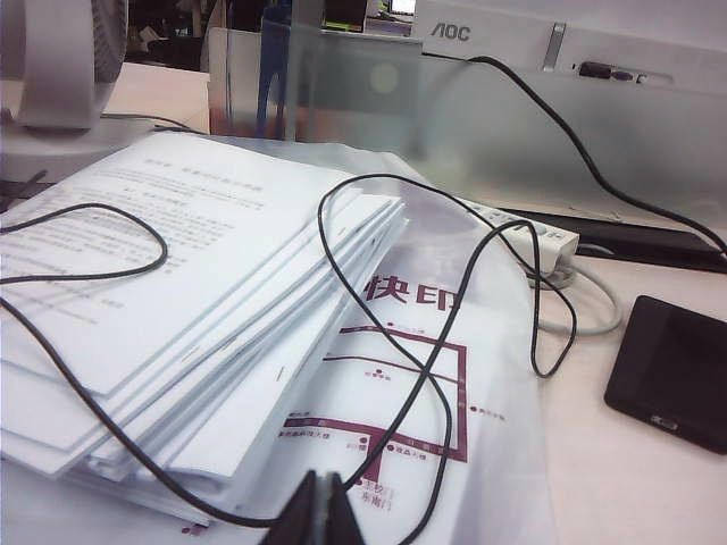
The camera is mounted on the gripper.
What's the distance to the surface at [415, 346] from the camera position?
~0.335 m
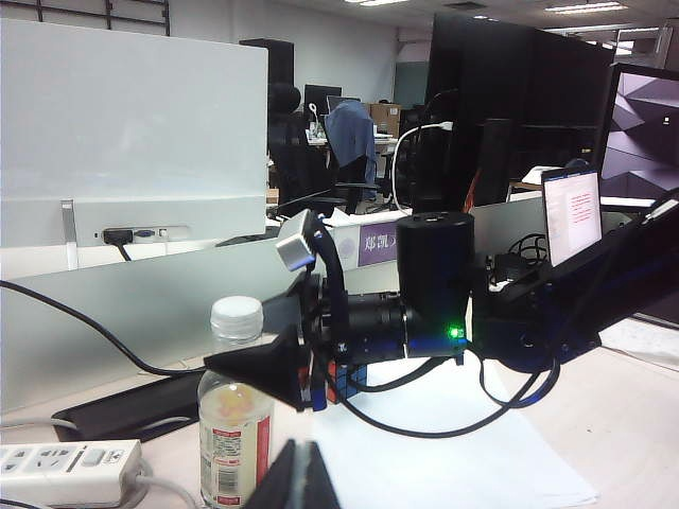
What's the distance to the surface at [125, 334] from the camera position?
~0.652 m
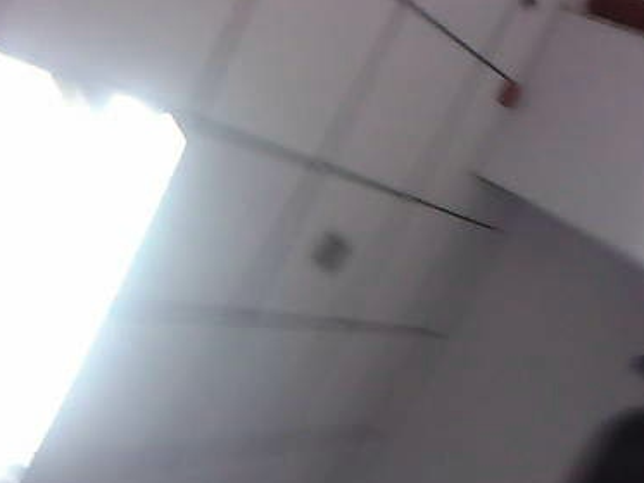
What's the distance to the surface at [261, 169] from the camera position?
~2.346 m
